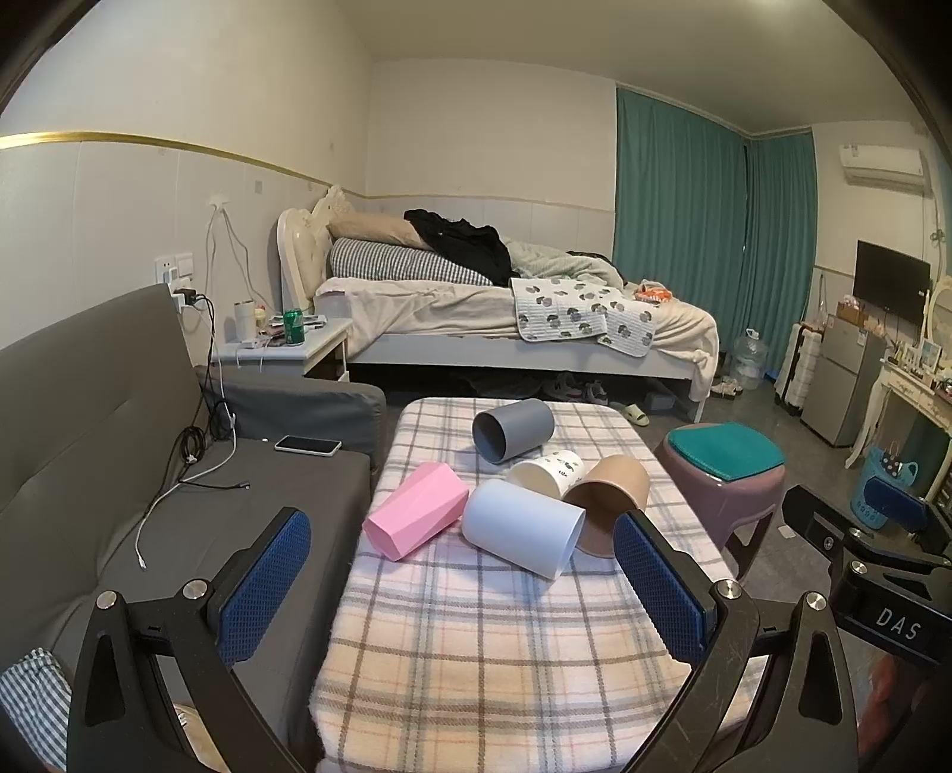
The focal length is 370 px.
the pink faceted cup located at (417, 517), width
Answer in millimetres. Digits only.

58

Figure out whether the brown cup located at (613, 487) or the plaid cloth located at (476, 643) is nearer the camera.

plaid cloth

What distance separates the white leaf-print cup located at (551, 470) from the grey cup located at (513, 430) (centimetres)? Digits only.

10.8

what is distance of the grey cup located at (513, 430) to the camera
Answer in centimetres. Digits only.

46.3

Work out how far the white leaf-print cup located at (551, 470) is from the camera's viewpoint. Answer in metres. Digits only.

0.364

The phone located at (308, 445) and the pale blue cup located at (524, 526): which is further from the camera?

phone

